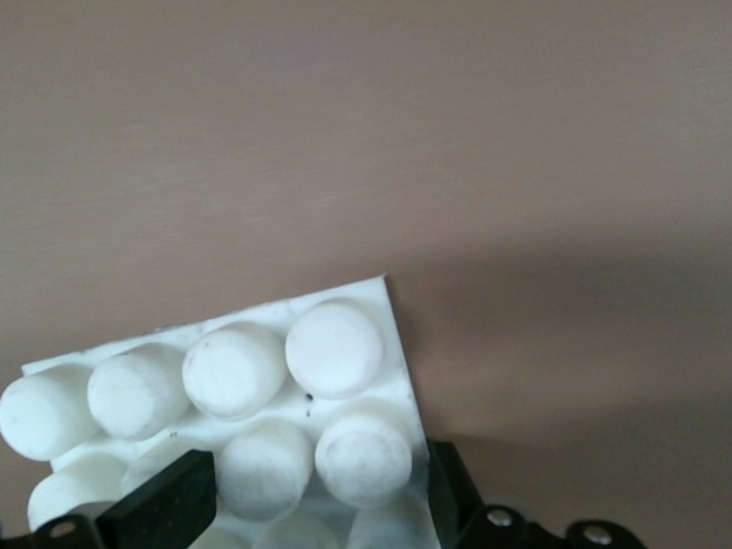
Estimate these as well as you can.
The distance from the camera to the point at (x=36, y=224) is 16.9 cm.
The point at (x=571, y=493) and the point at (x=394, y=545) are 5.9 cm apart.
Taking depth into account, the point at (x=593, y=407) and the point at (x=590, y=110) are 8.8 cm apart.
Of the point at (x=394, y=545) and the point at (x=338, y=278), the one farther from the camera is the point at (x=338, y=278).
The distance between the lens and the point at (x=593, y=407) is 15.0 cm.
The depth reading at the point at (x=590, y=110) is 14.5 cm.
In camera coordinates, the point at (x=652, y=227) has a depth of 14.5 cm.
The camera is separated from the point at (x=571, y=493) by 15.2 cm.
